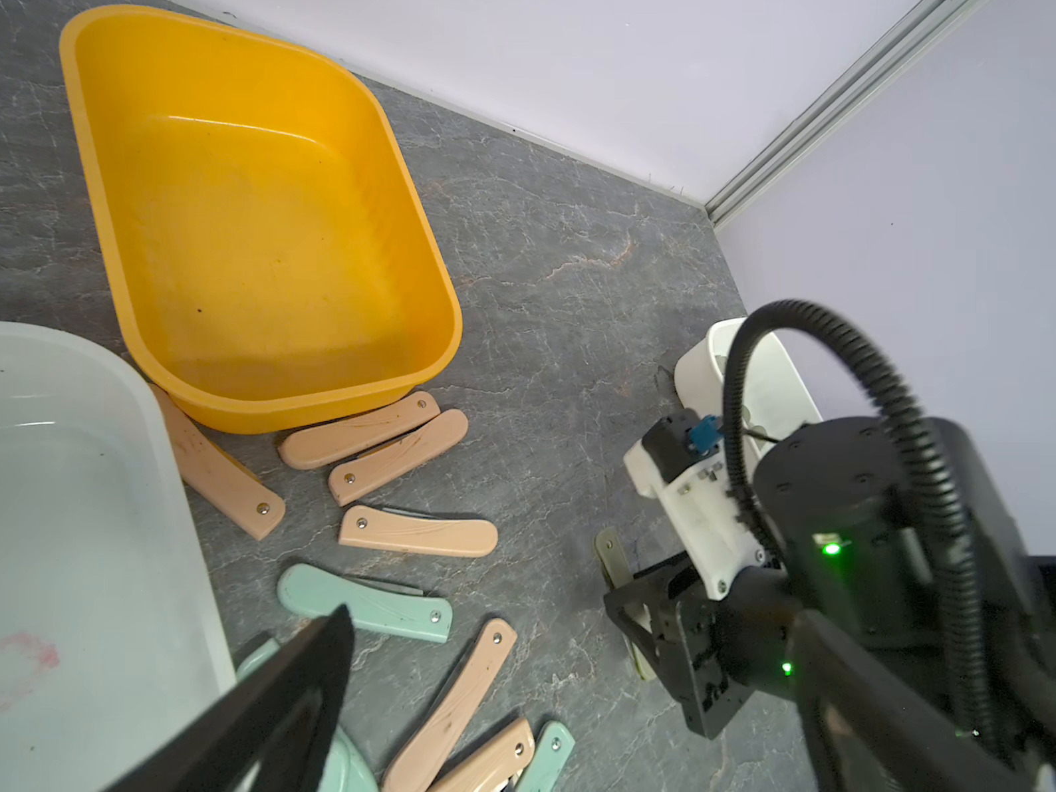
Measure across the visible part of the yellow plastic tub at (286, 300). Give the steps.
Physical size: about 17.5 cm
Edge pixels: (100, 240), (405, 168)
Size in the image = sqrt((405 - 100)^2 + (240 - 168)^2) = 313 px
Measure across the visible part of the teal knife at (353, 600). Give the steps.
Physical size: about 9.7 cm
Edge pixels: (278, 584), (451, 623)
Size in the image = sqrt((451 - 278)^2 + (623 - 584)^2) = 177 px
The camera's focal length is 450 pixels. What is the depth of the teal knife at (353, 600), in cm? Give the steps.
Depth = focal length * physical size / size in the image = 450 * 9.7 / 177 = 24.7 cm
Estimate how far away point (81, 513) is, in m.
0.210
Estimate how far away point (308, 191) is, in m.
0.341
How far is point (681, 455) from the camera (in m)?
0.236
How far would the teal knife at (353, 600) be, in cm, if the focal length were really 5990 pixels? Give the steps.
Depth = focal length * physical size / size in the image = 5990 * 9.7 / 177 = 328.3 cm
